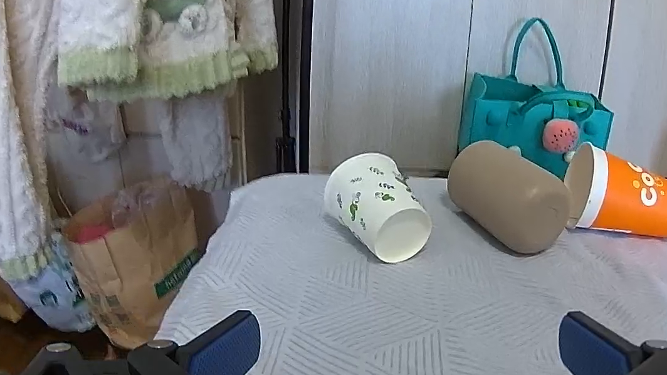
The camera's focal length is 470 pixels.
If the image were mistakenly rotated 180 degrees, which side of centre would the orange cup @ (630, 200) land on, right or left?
left
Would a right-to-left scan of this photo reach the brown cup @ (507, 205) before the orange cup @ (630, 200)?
no
